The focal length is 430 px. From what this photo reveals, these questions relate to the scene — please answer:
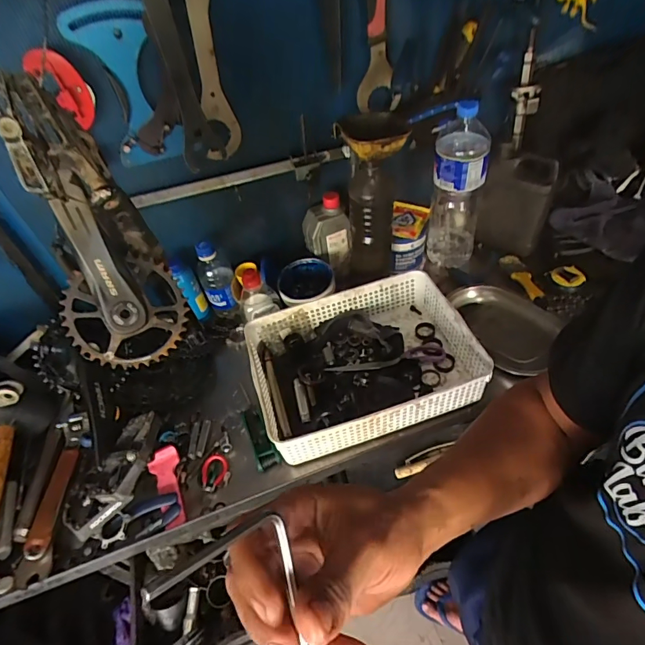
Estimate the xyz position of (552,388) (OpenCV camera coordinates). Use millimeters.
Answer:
(203, 59, 380)

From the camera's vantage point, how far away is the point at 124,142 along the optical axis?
2.002ft

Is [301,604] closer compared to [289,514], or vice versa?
[301,604]

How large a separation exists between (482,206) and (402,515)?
71.4 centimetres

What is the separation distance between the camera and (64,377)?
2.117 feet

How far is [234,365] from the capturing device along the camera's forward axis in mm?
797

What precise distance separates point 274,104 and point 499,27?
0.396 meters

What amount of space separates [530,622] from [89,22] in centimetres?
77.9

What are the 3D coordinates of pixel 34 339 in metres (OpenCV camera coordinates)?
(-0.527, 0.030, 0.787)

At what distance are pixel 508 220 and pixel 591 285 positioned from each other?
18.9 centimetres

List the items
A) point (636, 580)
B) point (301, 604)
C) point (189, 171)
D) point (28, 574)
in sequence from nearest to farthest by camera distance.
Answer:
point (301, 604), point (636, 580), point (28, 574), point (189, 171)

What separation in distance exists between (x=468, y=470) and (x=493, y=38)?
62.6cm

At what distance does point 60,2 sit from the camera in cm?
49.5

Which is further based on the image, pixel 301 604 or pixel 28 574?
pixel 28 574

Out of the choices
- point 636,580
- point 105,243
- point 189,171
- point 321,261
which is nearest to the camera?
point 636,580

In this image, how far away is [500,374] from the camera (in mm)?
668

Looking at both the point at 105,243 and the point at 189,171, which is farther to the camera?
the point at 189,171

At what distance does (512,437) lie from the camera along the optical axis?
359 mm

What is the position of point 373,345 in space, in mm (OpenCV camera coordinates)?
(87, 40, 726)

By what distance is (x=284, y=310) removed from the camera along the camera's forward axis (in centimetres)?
73.5

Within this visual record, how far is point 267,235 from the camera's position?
31.87 inches

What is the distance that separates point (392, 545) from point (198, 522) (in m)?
0.431

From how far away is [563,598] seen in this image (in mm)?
308
